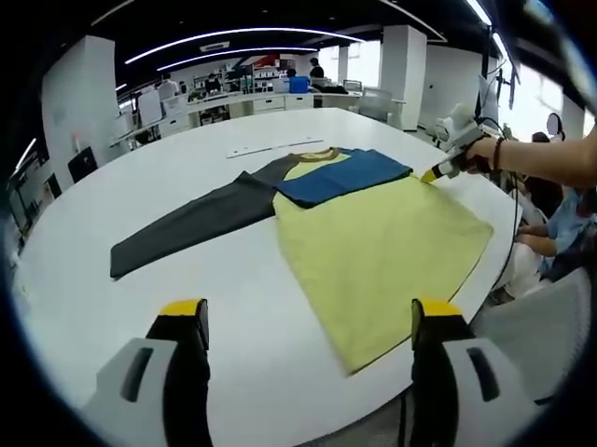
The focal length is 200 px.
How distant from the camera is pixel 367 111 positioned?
8.151 feet

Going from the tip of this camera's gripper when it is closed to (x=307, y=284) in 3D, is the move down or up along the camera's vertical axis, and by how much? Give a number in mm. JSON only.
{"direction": "down", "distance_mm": 22}

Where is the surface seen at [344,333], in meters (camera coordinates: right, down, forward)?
(0.036, 0.112, 0.166)

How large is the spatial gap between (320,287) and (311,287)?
0.034 feet

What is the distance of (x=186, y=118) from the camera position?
1678 millimetres

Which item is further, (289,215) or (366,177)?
(366,177)

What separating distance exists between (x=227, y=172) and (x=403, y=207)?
1.248ft

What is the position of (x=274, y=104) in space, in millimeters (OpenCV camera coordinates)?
(-401, -1406, 2103)

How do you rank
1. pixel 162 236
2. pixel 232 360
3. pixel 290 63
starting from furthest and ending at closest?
1. pixel 290 63
2. pixel 162 236
3. pixel 232 360

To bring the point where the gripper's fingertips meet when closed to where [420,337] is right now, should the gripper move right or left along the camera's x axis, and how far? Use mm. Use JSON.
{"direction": "right", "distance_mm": 57}

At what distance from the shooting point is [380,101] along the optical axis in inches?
92.27

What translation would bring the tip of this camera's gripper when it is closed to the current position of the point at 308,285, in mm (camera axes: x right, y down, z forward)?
(3, 23, 85)

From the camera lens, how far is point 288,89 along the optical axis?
2.34 metres

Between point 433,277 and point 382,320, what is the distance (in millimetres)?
98

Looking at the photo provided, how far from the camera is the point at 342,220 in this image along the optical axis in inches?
11.38

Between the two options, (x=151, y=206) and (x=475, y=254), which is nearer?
(x=475, y=254)

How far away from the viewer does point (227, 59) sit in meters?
4.17

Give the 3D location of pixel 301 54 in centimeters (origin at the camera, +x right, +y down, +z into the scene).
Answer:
(-18.0, -521.8, 460.8)

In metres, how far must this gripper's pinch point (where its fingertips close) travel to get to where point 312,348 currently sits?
0.08

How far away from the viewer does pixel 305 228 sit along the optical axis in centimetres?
27.3

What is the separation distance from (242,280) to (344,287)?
117 mm

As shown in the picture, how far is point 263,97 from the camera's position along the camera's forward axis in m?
2.05

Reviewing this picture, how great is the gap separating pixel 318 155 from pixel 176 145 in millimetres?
609

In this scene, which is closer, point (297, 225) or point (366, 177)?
point (297, 225)

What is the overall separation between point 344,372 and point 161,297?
8.76 inches

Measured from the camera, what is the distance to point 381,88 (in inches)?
141.35

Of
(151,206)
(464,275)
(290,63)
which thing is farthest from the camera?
(290,63)
